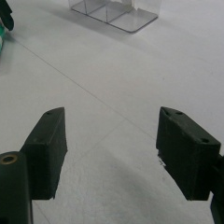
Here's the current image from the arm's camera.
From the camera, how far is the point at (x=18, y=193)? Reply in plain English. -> The point at (x=18, y=193) is at a depth of 51 millimeters.
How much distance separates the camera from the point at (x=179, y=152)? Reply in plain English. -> Along the camera's viewing axis, the point at (x=179, y=152) is 83 millimeters out.
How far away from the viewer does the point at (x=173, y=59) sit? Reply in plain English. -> Judging by eye, the point at (x=173, y=59) is 219 millimeters from the camera.
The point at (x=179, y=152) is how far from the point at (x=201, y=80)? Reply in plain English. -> The 3D distance between the point at (x=201, y=80) and the point at (x=179, y=152) comes to 135 millimeters.
